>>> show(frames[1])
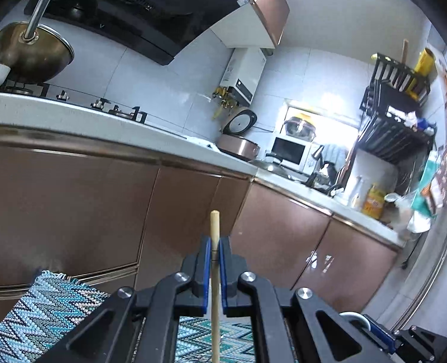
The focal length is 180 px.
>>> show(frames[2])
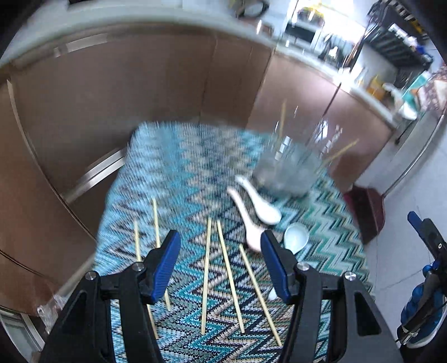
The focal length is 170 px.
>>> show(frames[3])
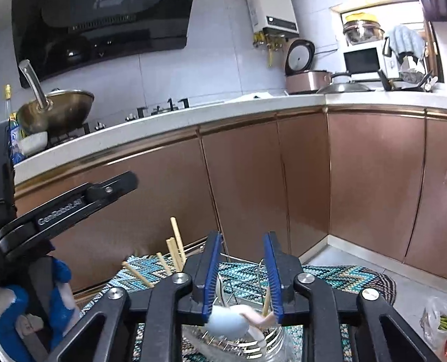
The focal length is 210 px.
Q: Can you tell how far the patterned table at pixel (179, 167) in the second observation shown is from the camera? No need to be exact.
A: 36 centimetres
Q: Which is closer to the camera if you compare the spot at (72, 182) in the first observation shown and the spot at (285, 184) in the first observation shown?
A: the spot at (72, 182) in the first observation shown
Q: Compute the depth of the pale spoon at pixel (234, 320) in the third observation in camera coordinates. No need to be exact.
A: 16 centimetres
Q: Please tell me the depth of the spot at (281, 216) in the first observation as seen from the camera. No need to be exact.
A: 86 centimetres
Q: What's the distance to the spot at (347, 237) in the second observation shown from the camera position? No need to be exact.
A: 34 centimetres
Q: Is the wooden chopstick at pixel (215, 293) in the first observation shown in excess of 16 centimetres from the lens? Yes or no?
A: no
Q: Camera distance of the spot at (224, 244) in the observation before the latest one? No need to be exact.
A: 27 centimetres
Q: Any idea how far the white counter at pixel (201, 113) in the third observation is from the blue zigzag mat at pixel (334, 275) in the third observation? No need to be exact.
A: 50 centimetres
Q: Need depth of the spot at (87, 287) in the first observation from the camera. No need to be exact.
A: 25 centimetres
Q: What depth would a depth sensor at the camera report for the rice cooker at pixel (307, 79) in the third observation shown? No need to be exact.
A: 115 centimetres
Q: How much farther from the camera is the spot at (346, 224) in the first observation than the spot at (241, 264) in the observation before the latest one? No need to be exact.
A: 44 centimetres
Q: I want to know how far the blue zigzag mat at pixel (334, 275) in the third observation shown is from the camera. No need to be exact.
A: 34 centimetres
